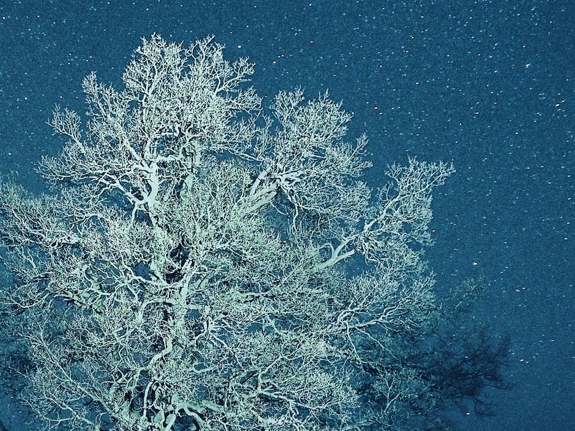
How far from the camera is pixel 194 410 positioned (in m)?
20.0

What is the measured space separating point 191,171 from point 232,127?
1.34 meters

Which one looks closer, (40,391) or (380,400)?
(40,391)

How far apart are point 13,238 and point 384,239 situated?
788 cm

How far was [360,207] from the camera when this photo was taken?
2175 centimetres

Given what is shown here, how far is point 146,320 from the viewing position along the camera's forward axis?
20.1m

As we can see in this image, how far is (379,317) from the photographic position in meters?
21.1

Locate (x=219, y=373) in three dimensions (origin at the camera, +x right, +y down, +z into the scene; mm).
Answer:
(-1312, 3021, 19405)

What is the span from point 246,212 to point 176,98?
9.45ft

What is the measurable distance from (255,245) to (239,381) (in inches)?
107

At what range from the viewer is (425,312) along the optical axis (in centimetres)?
2186

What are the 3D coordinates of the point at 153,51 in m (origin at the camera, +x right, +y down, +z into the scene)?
(-2.81, -3.46, 20.97)

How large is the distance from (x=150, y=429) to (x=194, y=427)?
38.1 inches

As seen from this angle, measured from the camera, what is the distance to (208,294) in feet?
64.3

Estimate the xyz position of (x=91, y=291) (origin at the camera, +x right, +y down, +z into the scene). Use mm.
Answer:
(-3996, 1556, 20289)

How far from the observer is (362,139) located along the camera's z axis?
22.0 metres

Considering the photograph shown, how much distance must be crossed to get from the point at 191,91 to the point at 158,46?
3.91 feet

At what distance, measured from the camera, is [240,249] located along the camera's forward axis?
1969cm

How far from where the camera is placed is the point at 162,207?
67.6 ft

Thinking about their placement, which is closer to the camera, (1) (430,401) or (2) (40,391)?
(2) (40,391)
